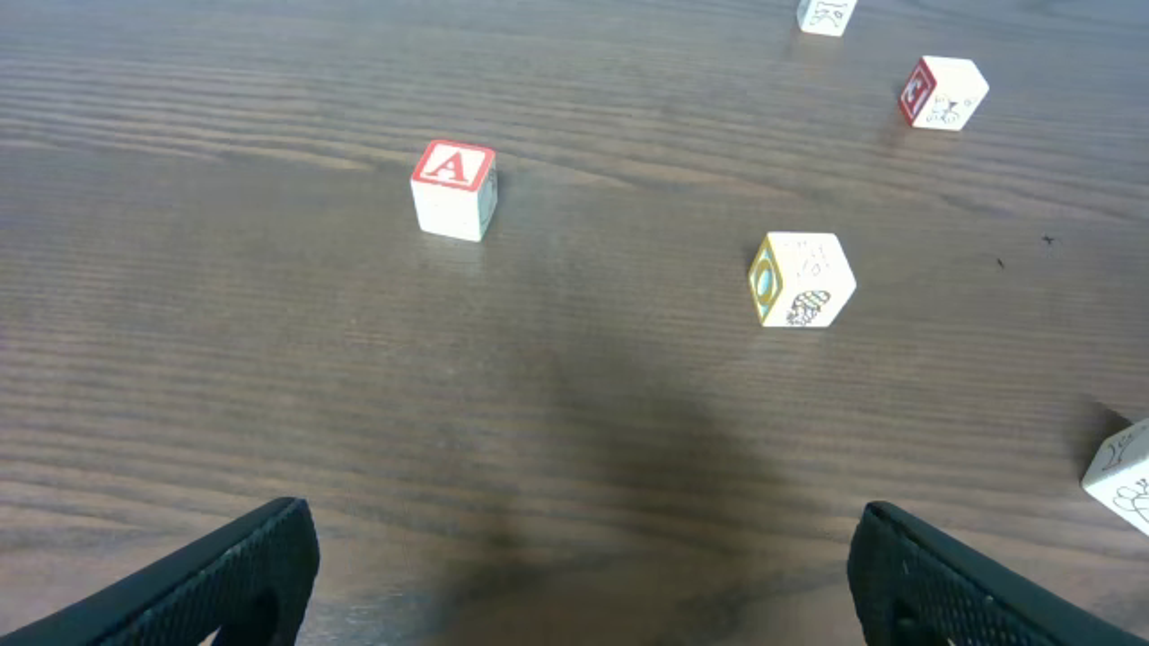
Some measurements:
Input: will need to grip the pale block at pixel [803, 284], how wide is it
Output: 4.4 cm.
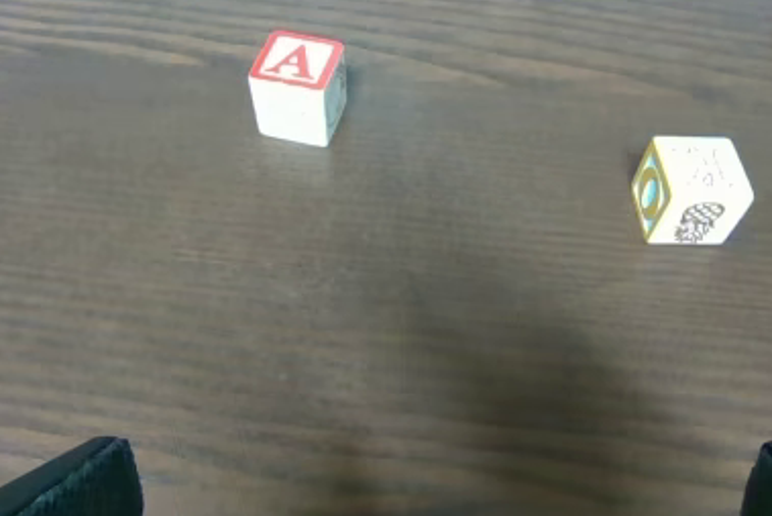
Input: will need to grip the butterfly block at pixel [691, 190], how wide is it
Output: 4.3 cm.
